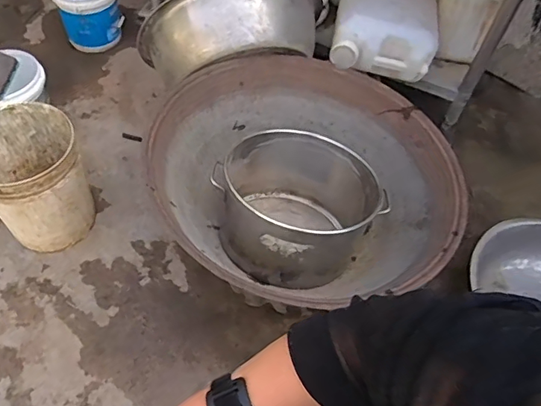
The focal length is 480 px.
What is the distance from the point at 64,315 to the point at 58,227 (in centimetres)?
25.9

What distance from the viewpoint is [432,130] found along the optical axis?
141.9 centimetres

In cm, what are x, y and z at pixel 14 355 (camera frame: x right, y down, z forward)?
(-71.1, 42.4, 128.7)

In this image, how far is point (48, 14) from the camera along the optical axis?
2155 mm

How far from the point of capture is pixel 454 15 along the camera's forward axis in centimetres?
175.8

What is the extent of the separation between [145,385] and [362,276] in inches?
26.02

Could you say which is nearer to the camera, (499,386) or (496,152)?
(499,386)

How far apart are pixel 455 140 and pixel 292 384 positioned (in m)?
1.650

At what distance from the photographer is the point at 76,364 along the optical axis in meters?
1.274

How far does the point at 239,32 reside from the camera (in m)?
1.442

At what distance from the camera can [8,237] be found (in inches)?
57.81

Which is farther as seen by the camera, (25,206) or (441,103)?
(441,103)

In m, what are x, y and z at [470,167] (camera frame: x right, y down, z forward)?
(0.738, -0.132, 1.841)

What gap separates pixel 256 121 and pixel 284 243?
22.55 inches

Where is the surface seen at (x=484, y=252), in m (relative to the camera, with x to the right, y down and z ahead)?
(0.673, 0.158, 1.575)

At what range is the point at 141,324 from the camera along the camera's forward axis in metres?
1.365

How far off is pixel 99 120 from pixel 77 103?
0.136 metres

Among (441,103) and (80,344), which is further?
(441,103)

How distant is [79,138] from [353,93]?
94.9cm

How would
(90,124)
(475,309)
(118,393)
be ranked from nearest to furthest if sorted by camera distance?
(475,309)
(118,393)
(90,124)

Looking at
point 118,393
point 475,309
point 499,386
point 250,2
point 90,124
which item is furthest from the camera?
point 90,124

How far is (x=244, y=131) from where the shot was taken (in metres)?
1.576

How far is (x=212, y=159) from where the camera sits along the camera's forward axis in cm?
147.3
